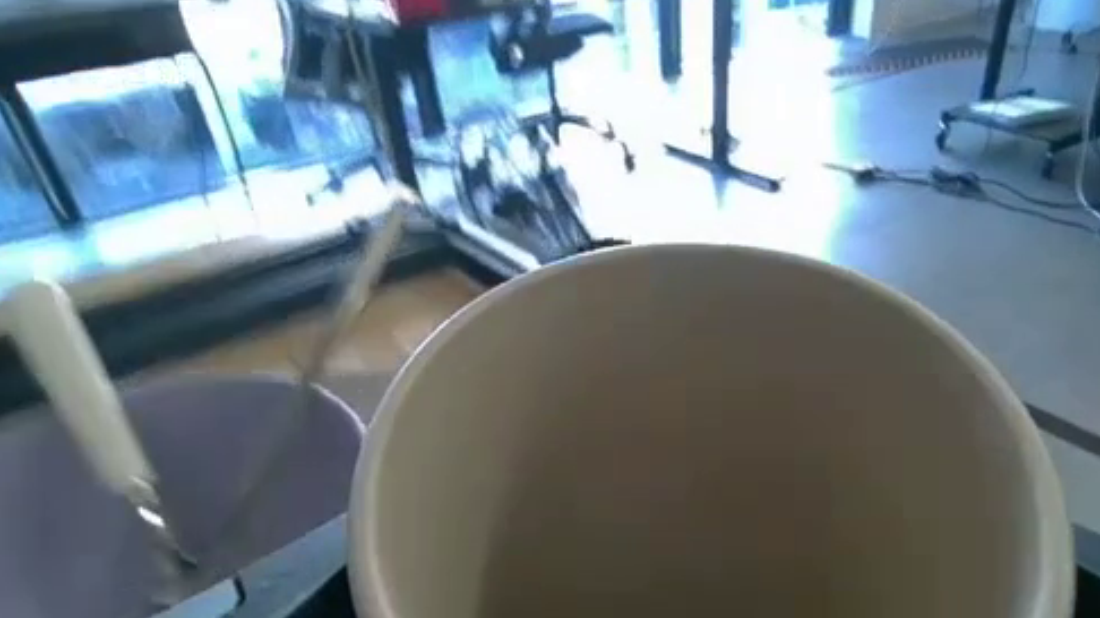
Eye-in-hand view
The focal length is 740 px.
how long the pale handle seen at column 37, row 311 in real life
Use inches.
Around 3.2 in

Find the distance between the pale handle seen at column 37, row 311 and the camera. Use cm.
Around 24.4 cm

